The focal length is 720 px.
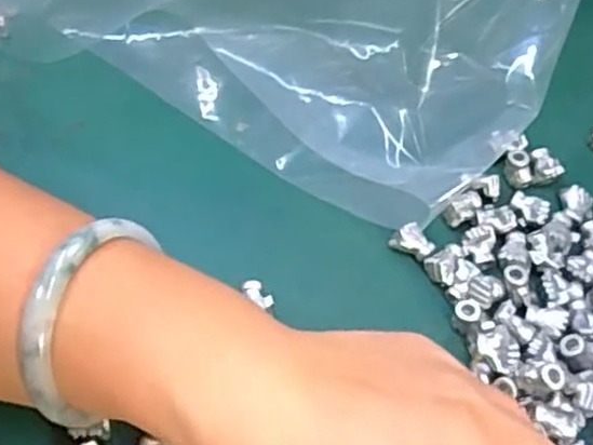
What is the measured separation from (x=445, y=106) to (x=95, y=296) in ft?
0.673

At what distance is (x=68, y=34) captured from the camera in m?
0.370

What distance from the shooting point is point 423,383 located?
0.735ft

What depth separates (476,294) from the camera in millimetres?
302

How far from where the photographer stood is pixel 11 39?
373 millimetres

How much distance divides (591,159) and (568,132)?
0.056ft

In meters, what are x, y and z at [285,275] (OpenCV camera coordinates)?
(-0.005, 0.023, 0.332)

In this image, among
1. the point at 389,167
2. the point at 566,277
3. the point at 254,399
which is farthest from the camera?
the point at 389,167

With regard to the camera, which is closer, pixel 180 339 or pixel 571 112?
pixel 180 339

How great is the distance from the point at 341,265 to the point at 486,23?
0.146 metres

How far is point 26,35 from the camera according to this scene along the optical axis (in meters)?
0.374

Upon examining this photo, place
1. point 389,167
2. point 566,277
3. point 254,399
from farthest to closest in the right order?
point 389,167, point 566,277, point 254,399

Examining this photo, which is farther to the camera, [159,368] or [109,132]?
[109,132]

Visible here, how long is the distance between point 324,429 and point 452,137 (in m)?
0.185

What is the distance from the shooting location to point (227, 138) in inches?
13.64

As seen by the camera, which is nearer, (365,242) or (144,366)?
(144,366)

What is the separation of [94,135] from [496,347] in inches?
8.13

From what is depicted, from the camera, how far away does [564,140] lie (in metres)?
0.355

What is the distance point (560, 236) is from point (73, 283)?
0.209 metres

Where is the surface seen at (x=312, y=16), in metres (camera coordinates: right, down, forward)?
(0.008, -0.108, 0.365)

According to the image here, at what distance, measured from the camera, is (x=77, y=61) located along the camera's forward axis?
1.175 feet

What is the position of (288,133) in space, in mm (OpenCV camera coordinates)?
(-4, -44, 350)

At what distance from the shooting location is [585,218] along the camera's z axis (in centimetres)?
32.7
